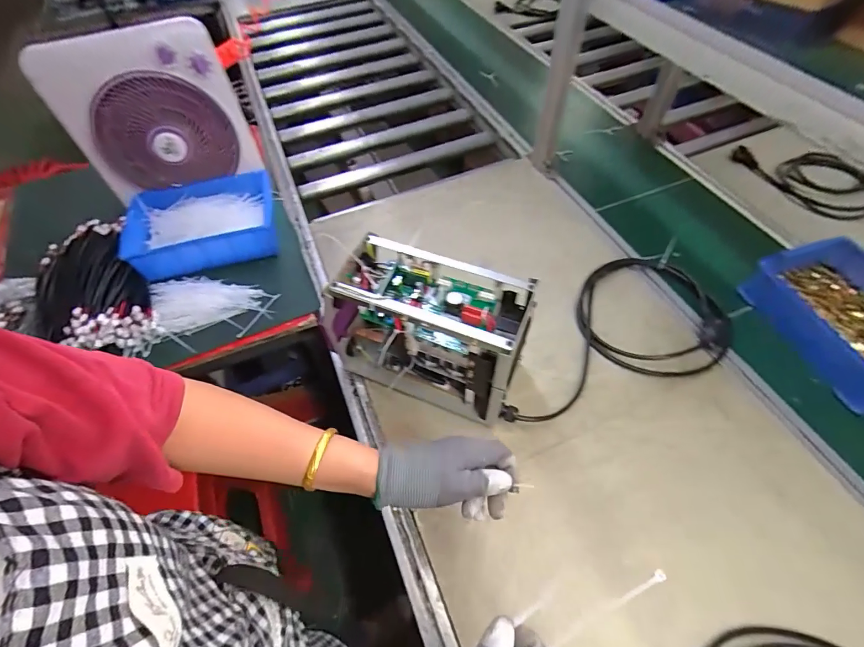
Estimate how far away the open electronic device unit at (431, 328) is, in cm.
64.5
